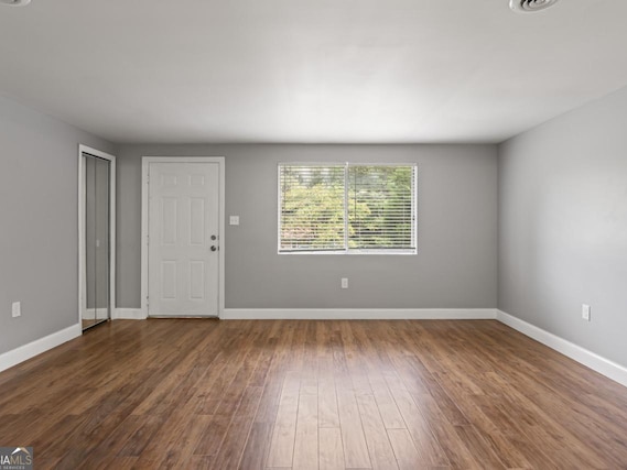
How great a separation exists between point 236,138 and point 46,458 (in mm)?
3958

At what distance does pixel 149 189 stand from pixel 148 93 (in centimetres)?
241

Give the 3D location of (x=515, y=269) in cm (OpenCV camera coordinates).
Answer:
(254, 43, 519)

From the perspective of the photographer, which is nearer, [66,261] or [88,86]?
[88,86]

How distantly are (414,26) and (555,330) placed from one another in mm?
3511

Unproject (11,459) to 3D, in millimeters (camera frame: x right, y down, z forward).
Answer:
(-1615, 1202, 2218)

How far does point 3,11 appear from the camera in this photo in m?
2.23

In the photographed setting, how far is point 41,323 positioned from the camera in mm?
4135

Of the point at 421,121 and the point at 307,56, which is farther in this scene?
the point at 421,121

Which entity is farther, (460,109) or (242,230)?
(242,230)

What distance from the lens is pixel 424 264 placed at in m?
5.68

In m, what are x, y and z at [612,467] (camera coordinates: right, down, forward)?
(1.55, 1.21, 2.14)

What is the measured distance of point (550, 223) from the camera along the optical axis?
442 centimetres

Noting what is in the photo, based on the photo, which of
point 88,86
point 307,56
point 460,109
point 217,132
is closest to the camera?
point 307,56

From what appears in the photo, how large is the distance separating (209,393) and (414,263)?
136 inches

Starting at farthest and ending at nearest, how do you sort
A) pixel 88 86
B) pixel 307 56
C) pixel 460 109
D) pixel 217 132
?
pixel 217 132, pixel 460 109, pixel 88 86, pixel 307 56

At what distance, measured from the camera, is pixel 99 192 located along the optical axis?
5413 mm

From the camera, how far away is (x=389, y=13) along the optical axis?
2238 millimetres

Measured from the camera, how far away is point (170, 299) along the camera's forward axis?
5.75 m

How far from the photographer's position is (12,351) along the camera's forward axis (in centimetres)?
372

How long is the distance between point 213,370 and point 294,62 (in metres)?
2.62

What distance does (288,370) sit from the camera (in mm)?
3617

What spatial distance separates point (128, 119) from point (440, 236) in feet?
13.5
